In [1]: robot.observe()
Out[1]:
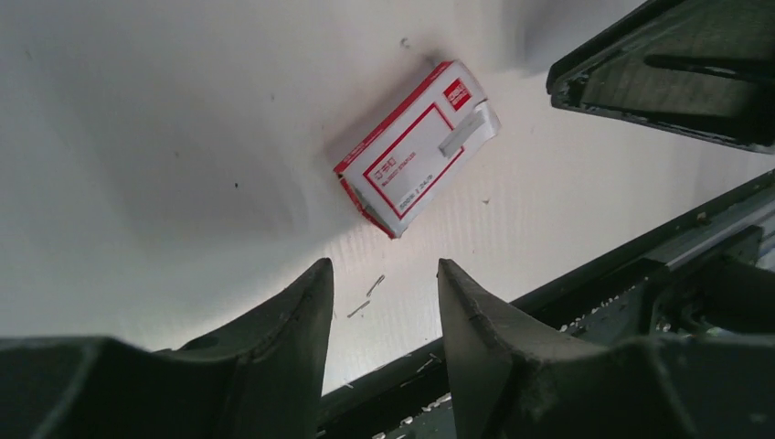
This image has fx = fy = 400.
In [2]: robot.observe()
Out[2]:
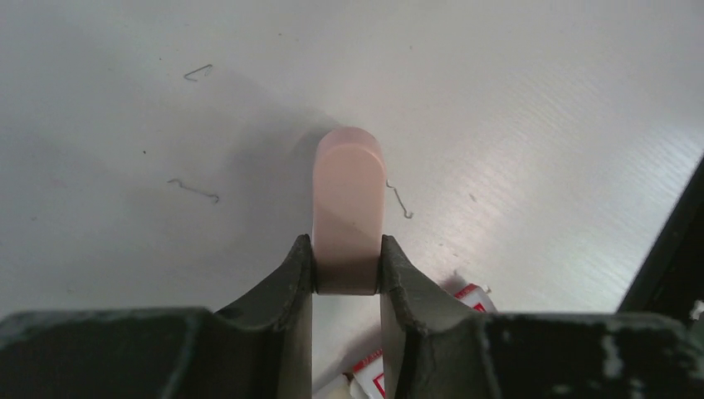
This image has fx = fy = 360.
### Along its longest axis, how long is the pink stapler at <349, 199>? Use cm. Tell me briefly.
close to 5.8cm

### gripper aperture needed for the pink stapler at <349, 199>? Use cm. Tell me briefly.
2.3cm

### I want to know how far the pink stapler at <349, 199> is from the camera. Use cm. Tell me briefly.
Roughly 11.4cm from the viewpoint.

